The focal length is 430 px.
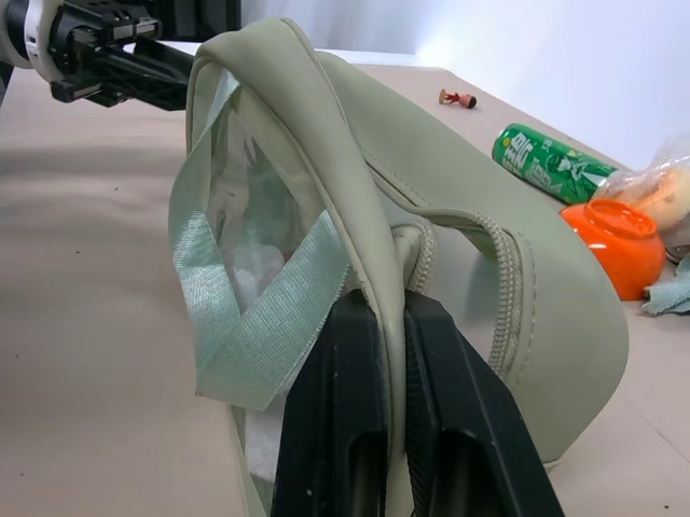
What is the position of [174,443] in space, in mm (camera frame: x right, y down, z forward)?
(-78, 86, 196)

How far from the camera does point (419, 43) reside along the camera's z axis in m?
0.926

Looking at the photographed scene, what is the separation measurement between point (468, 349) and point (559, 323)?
0.035 m

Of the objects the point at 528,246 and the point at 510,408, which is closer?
the point at 510,408

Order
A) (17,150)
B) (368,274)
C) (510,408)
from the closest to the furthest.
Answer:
(510,408)
(368,274)
(17,150)

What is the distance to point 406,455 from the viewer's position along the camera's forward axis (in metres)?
0.072

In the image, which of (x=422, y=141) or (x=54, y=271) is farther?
(x=54, y=271)

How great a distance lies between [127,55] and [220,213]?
0.196 metres

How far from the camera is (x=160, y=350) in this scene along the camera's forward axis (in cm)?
23.6

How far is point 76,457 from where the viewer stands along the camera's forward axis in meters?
0.184

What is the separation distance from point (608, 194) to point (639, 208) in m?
0.038

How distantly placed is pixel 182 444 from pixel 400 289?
161 millimetres

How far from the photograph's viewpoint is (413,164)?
0.450 feet

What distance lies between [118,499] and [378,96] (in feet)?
0.619

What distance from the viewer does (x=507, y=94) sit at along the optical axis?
2.470 ft

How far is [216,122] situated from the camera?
0.173 meters

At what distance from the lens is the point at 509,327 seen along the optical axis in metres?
0.091

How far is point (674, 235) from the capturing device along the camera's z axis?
0.376 meters

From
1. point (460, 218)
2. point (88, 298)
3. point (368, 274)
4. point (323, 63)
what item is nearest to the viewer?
point (368, 274)

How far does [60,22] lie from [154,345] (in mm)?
230

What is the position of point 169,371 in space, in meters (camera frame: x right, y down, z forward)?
(-0.092, 0.061, 0.227)

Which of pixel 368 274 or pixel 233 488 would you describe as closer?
pixel 368 274

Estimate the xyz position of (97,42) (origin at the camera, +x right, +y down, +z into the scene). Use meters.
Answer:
(-0.167, -0.148, 0.288)
